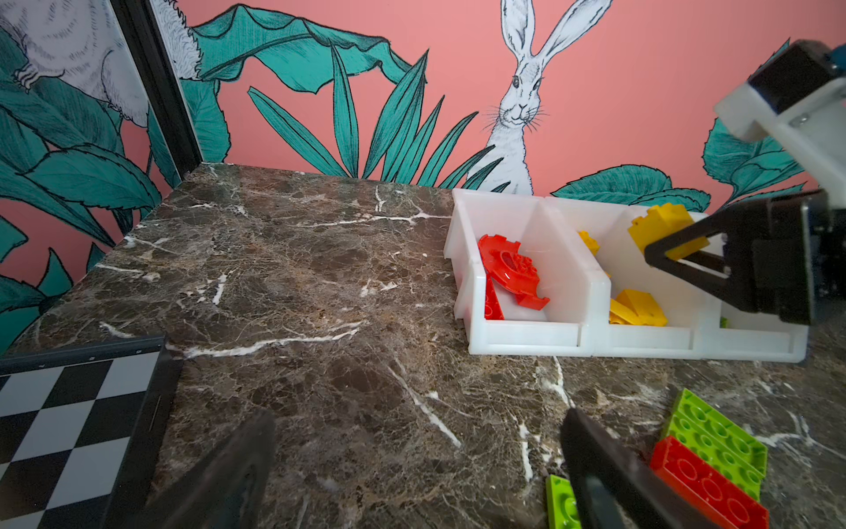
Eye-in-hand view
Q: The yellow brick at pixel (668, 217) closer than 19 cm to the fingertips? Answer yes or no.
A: No.
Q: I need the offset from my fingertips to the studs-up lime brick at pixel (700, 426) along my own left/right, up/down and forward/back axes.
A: Shift 25.3 cm to the right, 15.4 cm down and 10.4 cm forward.
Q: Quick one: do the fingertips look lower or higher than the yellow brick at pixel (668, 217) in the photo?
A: The fingertips are lower in the photo.
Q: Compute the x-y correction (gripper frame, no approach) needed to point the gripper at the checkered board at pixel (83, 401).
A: The sideways and vertical offset from the gripper's axis to the checkered board at pixel (83, 401) is 21.0 cm to the left and 7.6 cm down.
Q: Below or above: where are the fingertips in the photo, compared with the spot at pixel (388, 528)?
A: The fingertips appear above the spot at pixel (388, 528) in the photo.
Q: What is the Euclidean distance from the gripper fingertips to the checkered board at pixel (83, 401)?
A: 23.5 cm away.
